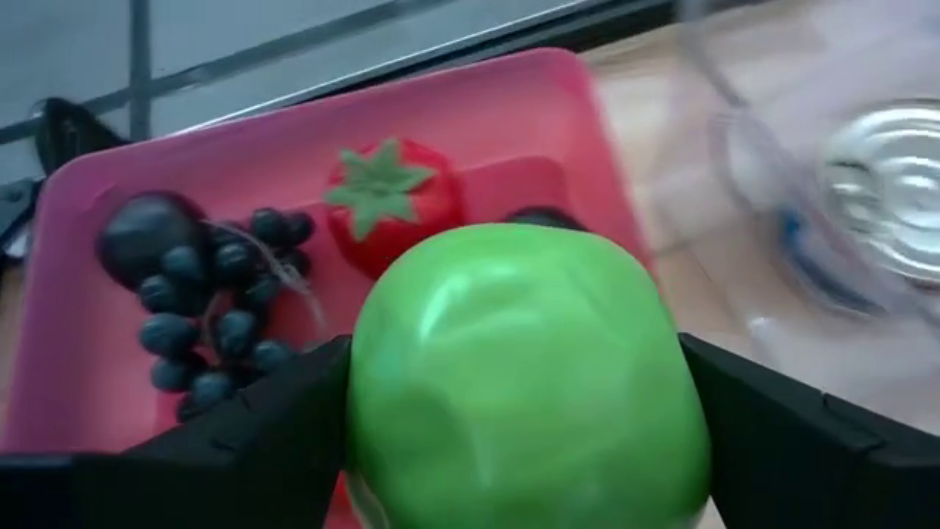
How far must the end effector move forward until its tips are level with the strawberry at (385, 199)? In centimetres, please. Looks like 9.9 centimetres.
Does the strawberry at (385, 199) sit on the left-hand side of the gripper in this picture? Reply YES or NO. YES
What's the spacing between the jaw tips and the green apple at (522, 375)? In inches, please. About 1.4 inches straight-line.
